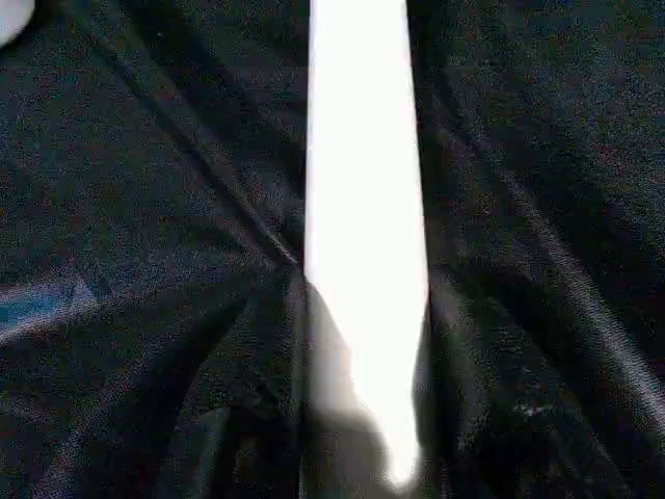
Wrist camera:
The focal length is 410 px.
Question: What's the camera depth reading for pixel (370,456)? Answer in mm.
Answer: 84 millimeters.

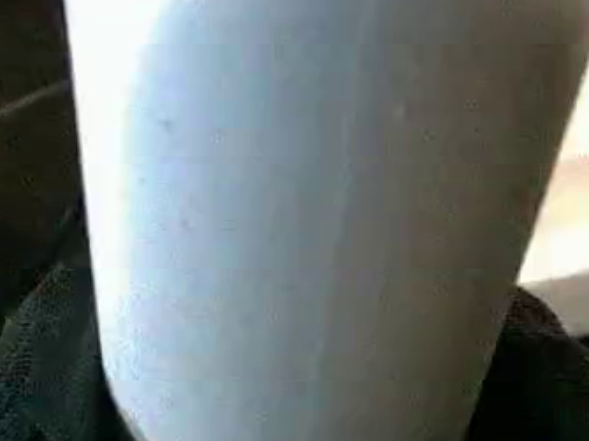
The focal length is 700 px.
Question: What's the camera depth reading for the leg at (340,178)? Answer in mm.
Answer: 50 millimeters.

